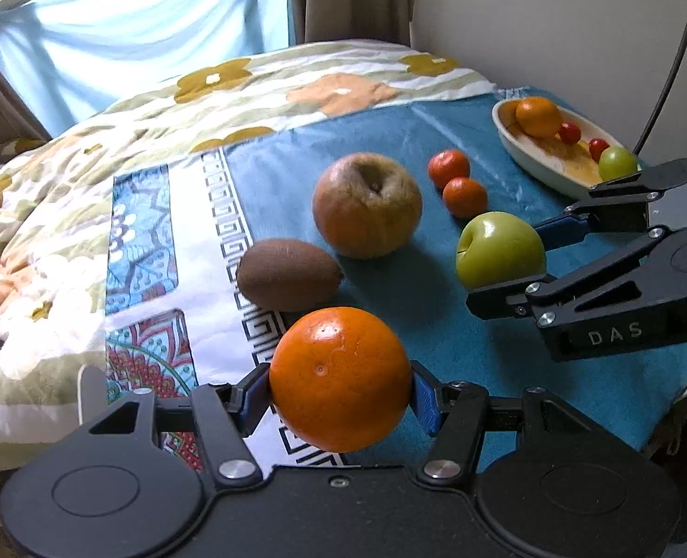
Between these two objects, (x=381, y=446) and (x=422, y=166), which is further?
(x=422, y=166)

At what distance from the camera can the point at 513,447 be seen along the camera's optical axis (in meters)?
0.160

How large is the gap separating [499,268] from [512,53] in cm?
117.9

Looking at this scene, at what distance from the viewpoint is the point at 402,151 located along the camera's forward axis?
1.101 ft

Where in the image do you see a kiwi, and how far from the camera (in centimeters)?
(290,274), 20.2 centimeters

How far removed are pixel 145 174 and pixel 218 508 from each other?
0.366 m

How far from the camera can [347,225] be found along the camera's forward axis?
206 mm

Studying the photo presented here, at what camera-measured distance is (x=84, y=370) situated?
0.508 feet

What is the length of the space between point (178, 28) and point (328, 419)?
1.610m

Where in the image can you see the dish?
(532, 164)

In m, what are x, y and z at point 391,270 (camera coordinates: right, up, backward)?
(0.034, 0.006, -0.241)

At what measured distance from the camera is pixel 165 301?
0.227 meters

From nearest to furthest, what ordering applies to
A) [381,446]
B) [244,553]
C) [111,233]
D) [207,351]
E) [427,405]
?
[244,553]
[427,405]
[381,446]
[207,351]
[111,233]

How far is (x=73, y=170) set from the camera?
2.279 feet

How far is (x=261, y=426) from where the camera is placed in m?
0.176

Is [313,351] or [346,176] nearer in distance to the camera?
[313,351]

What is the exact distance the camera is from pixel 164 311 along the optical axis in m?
0.222

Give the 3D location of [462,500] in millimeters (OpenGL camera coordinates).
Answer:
(22, -40, -52)

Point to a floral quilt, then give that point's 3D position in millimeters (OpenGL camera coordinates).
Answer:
(67, 191), at (-709, 233, -663)

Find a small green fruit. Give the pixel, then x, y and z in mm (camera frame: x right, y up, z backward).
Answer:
(617,164), at (290, 125, -267)

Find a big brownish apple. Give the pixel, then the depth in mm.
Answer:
(367, 203), 202 mm

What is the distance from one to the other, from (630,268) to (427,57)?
1.207m
